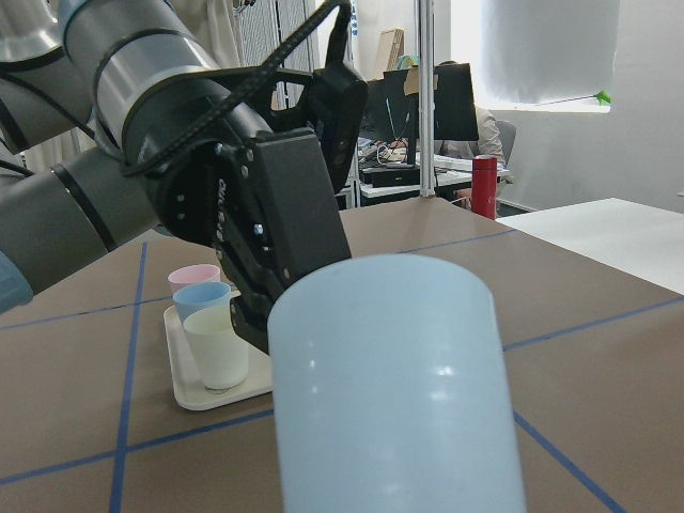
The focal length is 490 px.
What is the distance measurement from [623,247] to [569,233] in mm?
155

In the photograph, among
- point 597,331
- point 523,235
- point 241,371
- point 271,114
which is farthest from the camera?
point 523,235

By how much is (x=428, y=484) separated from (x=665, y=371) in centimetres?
57.2

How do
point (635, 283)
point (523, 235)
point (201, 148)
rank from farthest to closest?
1. point (523, 235)
2. point (635, 283)
3. point (201, 148)

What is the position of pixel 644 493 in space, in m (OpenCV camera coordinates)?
(0.255, 0.202, 0.415)

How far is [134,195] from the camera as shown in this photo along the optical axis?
340 millimetres

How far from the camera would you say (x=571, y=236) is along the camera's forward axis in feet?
4.375

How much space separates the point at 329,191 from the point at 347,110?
3.96 inches

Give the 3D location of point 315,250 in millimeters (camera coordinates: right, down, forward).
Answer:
(-12, -2, 217)

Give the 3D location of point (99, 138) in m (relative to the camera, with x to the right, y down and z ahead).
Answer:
(-0.166, -0.079, 0.337)

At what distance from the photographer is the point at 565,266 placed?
0.887 meters

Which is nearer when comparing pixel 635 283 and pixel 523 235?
pixel 635 283

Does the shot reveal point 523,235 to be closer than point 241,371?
No

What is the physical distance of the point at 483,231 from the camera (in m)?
1.117

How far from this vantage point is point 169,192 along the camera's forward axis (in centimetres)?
25.6

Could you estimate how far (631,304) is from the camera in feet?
2.406

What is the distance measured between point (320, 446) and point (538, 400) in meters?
0.472

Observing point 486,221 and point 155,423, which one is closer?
point 155,423

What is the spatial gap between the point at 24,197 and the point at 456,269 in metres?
0.287

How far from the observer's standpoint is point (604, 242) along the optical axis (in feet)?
4.197

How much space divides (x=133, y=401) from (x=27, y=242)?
1.138 feet

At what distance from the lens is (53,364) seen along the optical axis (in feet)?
2.283

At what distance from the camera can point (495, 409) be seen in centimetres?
14.7
